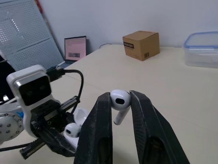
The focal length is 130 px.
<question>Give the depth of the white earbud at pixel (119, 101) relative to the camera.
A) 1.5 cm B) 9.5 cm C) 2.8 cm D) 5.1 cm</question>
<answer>B) 9.5 cm</answer>
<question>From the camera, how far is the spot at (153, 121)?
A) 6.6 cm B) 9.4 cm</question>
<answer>A) 6.6 cm</answer>
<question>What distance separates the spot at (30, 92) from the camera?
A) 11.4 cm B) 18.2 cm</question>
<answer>B) 18.2 cm</answer>
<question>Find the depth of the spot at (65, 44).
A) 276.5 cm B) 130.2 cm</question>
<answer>B) 130.2 cm</answer>
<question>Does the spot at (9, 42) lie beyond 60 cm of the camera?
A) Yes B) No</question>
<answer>A) Yes</answer>
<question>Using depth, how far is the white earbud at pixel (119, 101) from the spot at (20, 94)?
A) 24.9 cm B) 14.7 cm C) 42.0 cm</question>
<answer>B) 14.7 cm</answer>
